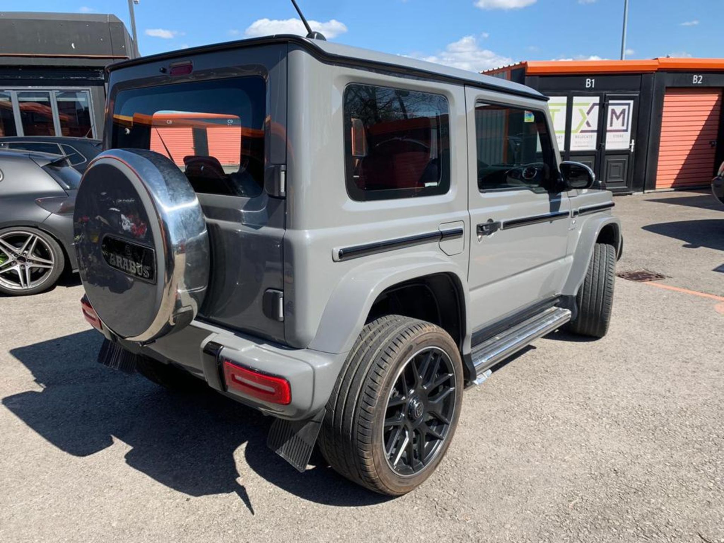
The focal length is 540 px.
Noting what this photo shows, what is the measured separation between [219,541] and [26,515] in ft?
3.00

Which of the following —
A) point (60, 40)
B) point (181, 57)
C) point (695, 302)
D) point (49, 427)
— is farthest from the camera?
point (60, 40)

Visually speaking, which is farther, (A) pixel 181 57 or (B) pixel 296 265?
(A) pixel 181 57

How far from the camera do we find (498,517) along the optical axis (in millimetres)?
2406

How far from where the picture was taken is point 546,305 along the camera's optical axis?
3.99 m

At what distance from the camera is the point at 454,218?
9.22ft

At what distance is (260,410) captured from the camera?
7.39ft

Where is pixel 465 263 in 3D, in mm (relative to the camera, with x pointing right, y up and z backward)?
(558, 44, -2926)

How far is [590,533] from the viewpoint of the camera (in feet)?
7.55

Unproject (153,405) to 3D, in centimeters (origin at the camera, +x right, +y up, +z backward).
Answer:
(-133, -85, -345)

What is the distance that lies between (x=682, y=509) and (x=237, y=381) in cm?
206

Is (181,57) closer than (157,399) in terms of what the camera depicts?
Yes

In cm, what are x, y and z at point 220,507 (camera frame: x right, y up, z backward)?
(-65, -108, -249)

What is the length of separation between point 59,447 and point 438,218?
238 centimetres

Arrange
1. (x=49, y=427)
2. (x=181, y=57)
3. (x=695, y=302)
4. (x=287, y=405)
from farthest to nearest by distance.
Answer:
1. (x=695, y=302)
2. (x=49, y=427)
3. (x=181, y=57)
4. (x=287, y=405)

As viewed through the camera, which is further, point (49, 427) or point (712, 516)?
point (49, 427)

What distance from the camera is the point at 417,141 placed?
2.66 meters

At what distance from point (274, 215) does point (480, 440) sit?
176cm

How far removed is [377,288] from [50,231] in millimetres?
4839

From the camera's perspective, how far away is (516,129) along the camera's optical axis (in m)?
3.50

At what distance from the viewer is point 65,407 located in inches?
134

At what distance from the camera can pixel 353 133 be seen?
91.0 inches

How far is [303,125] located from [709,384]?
3.30 m
